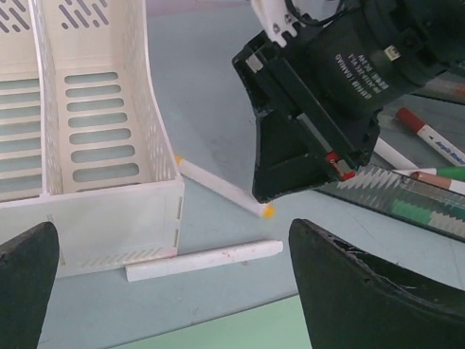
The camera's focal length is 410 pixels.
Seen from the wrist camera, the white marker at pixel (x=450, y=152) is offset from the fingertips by 26.6 centimetres right.
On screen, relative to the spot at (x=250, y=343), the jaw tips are higher.
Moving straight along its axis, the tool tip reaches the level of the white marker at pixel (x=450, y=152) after 18.6 centimetres.
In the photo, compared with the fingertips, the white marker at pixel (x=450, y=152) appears higher.
